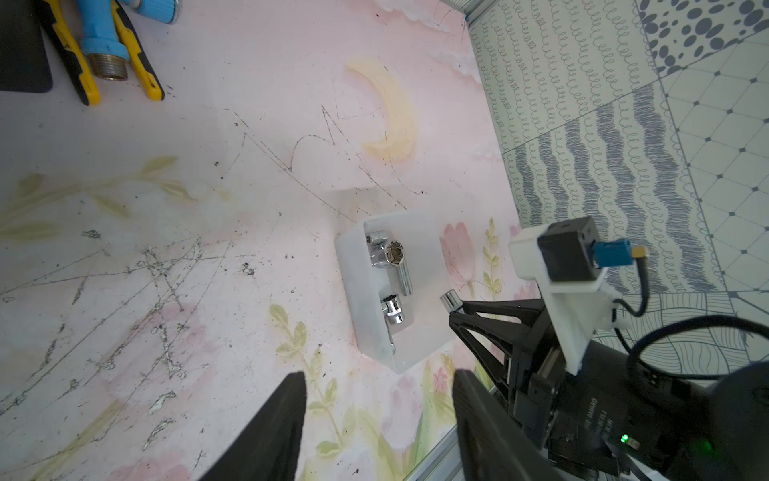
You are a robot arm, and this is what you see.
**Question:** Which direction, left or right, aligns the end effector with the shiny socket at (449, 300)?
**Answer:** right

**Question:** How much left-right adjustment before the fingers are lined up with the storage box at (354, 266)?
**Answer:** left 1 in

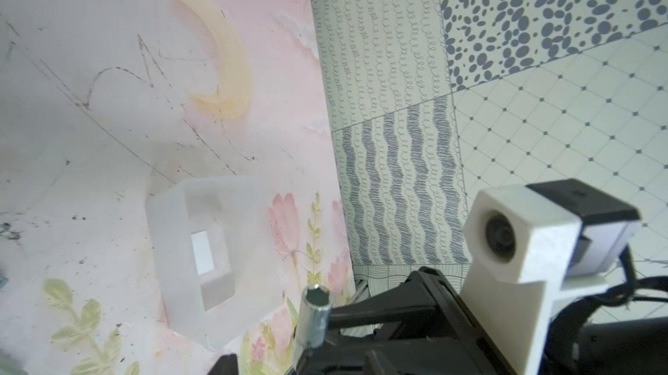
**Question:** Which direction, left or right, aligns the end effector with the storage box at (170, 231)?
**Answer:** left

